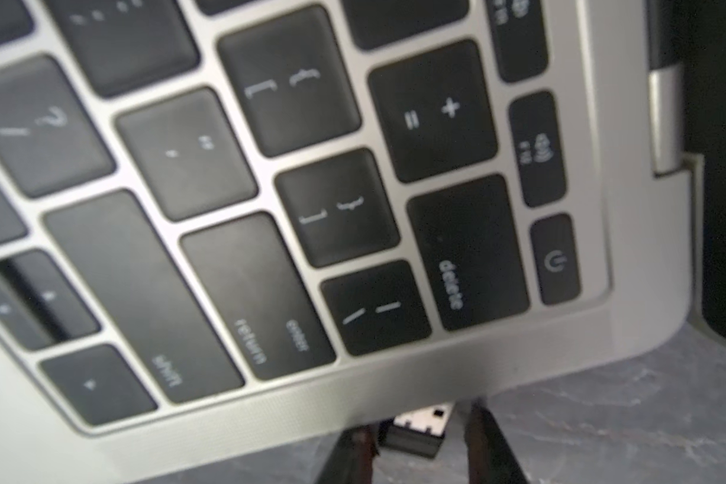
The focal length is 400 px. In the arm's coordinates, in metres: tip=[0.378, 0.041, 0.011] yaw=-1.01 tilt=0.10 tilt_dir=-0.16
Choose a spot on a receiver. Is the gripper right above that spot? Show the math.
Receiver: pixel (415, 433)
Where the gripper would land: (419, 437)
Offset right in the image: about 0.000 m
Offset up in the image: about 0.004 m
Image right, in the arm's axes = (cos(yaw), sin(yaw)) = (cos(-1.01), sin(-1.01)) = (0.532, -0.847)
Image up, in the arm's axes = (-sin(yaw), cos(yaw)) = (0.847, 0.532)
Move = offset right * image right + offset up * image up = 0.000 * (0.532, -0.847) + 0.004 * (0.847, 0.532) = (0.003, 0.002) m
New position = tip + move = (0.378, 0.041) + (0.003, 0.002) = (0.381, 0.043) m
Distance to move = sqrt(0.003^2 + 0.002^2) = 0.004 m
Lined up (within 0.02 m)? 0.004 < 0.02, so yes
